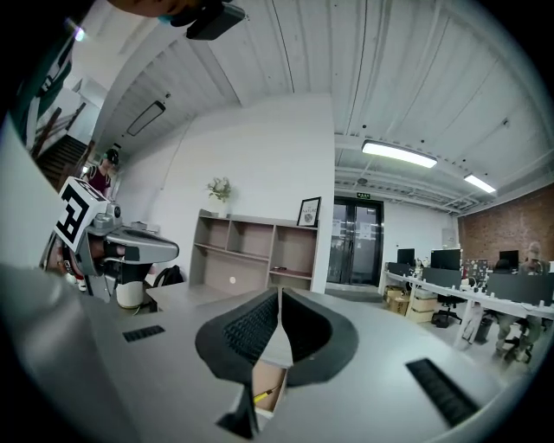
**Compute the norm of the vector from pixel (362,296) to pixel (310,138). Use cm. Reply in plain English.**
The real-world distance between pixel (362,296) and pixel (310,138) is approximately 361.4 centimetres.

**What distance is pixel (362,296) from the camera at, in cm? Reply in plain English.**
From the viewpoint of this photo, pixel (362,296) is 271.5 centimetres away.

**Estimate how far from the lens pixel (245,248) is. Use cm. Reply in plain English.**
From the lens, pixel (245,248) is about 94.5 centimetres away.

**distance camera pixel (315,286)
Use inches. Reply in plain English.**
Relative to the camera, pixel (315,286) sits at a depth of 30.8 inches.

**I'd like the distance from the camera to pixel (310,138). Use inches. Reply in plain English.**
The camera sees pixel (310,138) at a depth of 39.3 inches.

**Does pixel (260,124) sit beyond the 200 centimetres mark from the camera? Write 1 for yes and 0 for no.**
0

